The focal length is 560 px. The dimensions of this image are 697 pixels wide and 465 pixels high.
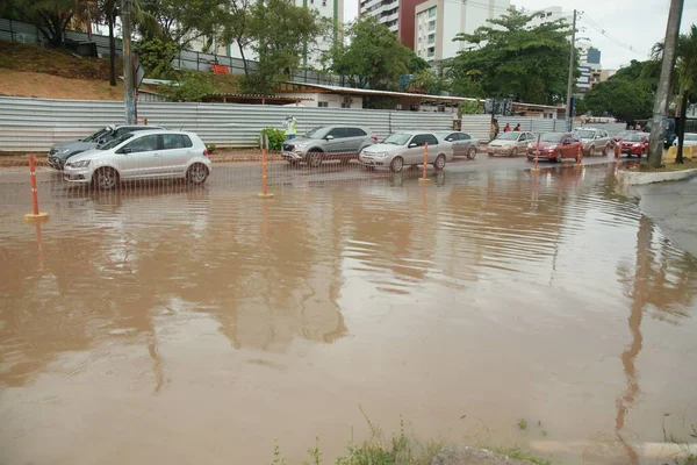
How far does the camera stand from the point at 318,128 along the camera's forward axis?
23625 millimetres

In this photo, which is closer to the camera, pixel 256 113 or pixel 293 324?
pixel 293 324

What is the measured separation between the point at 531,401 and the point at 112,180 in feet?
41.6

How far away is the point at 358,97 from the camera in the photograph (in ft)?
138

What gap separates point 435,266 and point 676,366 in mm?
3404

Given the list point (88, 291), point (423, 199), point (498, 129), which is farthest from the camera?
point (498, 129)

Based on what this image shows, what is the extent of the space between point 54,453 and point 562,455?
125 inches

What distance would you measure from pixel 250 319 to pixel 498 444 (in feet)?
9.39

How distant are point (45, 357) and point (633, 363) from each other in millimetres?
5049

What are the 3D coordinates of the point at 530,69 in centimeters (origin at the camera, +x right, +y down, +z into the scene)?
(1711, -1536, 5253)

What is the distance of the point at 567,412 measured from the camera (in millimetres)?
4043

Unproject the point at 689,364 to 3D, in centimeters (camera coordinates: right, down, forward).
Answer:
(301, 116, 492)

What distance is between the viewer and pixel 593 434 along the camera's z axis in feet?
12.4

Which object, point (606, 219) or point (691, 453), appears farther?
point (606, 219)

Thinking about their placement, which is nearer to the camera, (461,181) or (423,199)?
(423,199)

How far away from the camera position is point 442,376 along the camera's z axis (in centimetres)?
451

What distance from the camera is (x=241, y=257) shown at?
7941mm

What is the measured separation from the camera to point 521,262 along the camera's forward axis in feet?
26.7

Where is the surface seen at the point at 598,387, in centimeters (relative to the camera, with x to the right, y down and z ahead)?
(199, 123, 444)

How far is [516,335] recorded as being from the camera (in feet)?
17.6

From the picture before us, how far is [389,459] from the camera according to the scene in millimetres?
3225

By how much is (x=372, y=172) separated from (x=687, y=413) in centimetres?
1710

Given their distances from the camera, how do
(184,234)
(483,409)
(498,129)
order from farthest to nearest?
(498,129), (184,234), (483,409)
